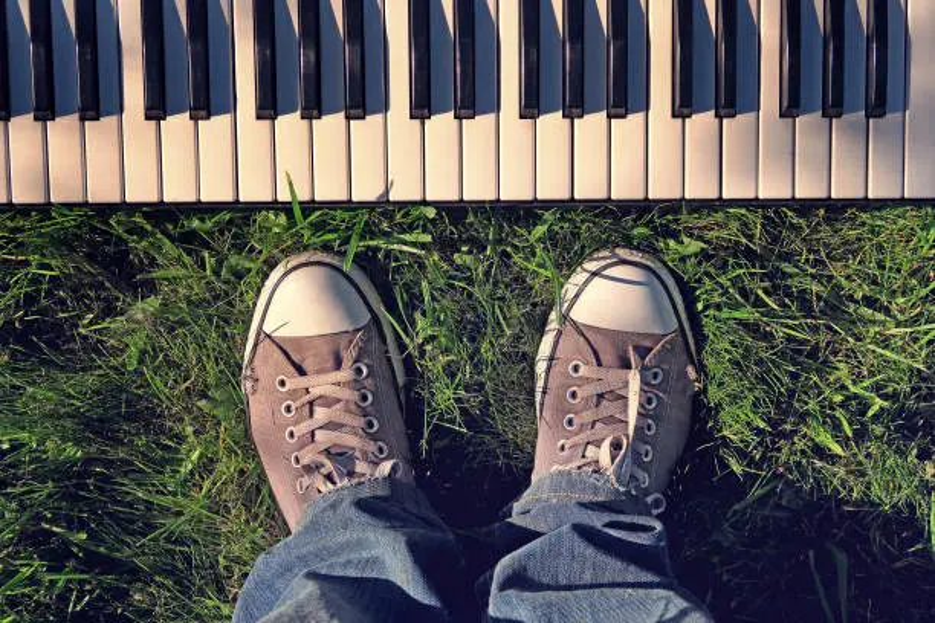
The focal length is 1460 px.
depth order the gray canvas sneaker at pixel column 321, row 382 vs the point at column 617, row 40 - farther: gray canvas sneaker at pixel column 321, row 382
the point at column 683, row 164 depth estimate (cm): 83.2
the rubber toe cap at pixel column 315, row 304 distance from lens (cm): 91.6
